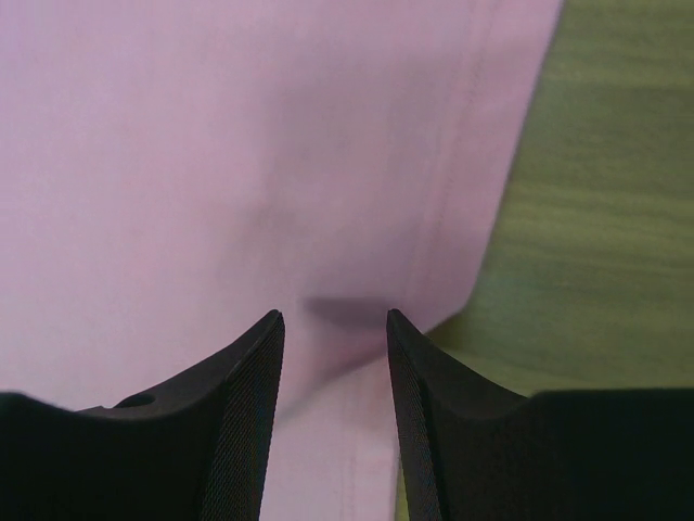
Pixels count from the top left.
the stitched hem located at (x=462, y=207) L-R distance from jaws: Right: 2in
the stitched hem located at (x=462, y=207) distance along gripper axis: 1in
